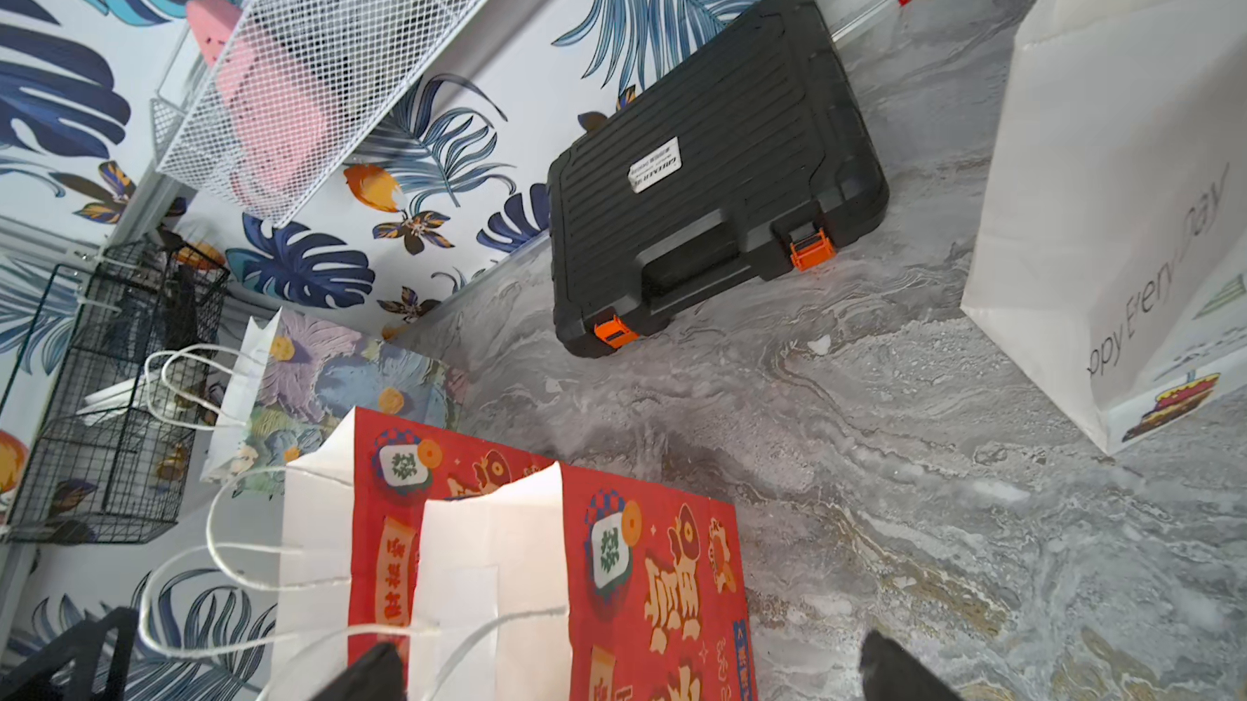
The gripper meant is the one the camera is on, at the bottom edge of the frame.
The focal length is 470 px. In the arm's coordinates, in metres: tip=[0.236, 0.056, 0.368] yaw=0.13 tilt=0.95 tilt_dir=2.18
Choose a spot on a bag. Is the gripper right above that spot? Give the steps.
Bag: at (1161, 162)
Spot straight below the gripper: (882, 605)
Offset right in the image: about 0.158 m
Offset up in the image: about 0.172 m
Image right, in the arm's axes = (cos(yaw), sin(yaw)) = (cos(0.13), sin(0.13)) = (0.992, 0.130)
Image up, in the arm's axes = (-sin(yaw), cos(yaw)) = (-0.130, 0.992)
Move = offset right * image right + offset up * image up = 0.158 * (0.992, 0.130) + 0.172 * (-0.130, 0.992) = (0.134, 0.191) m
New position = tip + move = (0.236, 0.056) + (0.134, 0.191) = (0.370, 0.247) m
Distance to move = sqrt(0.134^2 + 0.191^2) = 0.233 m
Lined up (within 0.02 m)? 0.233 >= 0.02, so no
